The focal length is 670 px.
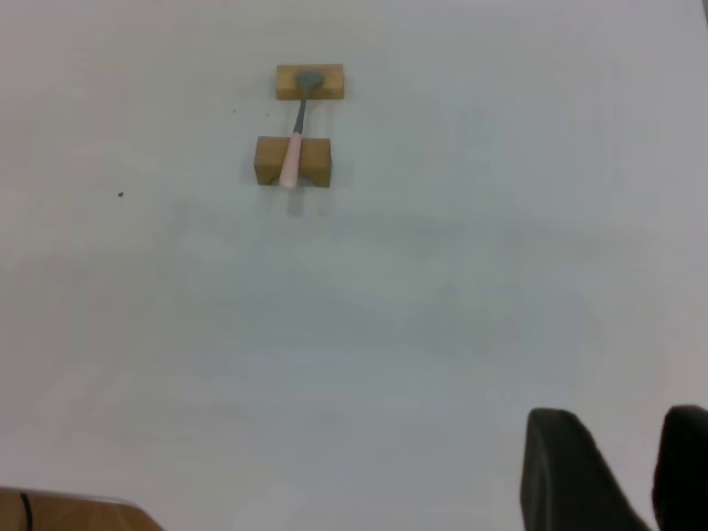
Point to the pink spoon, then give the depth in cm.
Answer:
[294,148], 54.1 cm

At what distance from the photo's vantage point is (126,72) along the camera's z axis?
2.067 ft

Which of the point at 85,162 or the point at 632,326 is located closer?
the point at 632,326

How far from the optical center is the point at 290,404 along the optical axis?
478mm

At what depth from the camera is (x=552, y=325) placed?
505 mm

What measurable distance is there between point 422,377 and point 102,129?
35.5 centimetres

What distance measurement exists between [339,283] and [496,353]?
13.0 centimetres

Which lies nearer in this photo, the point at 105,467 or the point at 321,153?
the point at 105,467

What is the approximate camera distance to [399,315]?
1.672 feet

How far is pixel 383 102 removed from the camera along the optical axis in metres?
0.611

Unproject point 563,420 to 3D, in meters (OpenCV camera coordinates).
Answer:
(0.037, 0.026, 0.117)

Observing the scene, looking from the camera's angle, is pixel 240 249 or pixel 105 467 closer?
pixel 105 467

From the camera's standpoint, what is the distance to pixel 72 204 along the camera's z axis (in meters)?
0.561

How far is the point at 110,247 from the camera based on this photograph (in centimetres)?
54.1

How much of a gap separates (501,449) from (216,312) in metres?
0.230

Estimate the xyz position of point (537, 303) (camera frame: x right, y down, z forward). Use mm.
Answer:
(144, 25, 514)

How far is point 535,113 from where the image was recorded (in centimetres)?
60.3

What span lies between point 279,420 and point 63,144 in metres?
0.317
